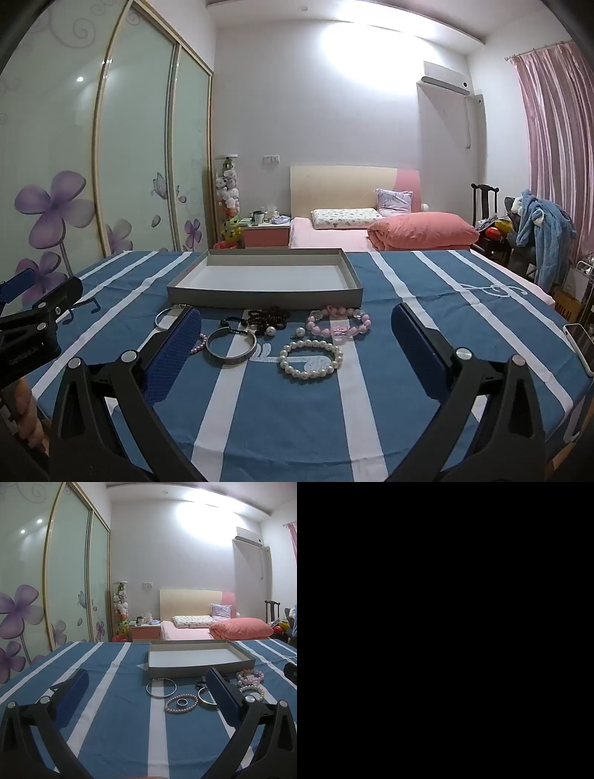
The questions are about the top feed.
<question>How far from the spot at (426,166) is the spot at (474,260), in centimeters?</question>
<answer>about 233.9 cm</answer>
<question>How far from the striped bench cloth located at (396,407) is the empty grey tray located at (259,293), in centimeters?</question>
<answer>about 24.8 cm</answer>
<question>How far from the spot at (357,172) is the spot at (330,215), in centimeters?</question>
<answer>about 61.3 cm</answer>
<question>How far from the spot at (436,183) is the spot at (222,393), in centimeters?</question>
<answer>about 298.2 cm</answer>
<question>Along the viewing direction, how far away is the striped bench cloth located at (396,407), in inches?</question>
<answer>about 6.4 in</answer>
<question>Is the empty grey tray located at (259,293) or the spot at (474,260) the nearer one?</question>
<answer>the empty grey tray located at (259,293)</answer>
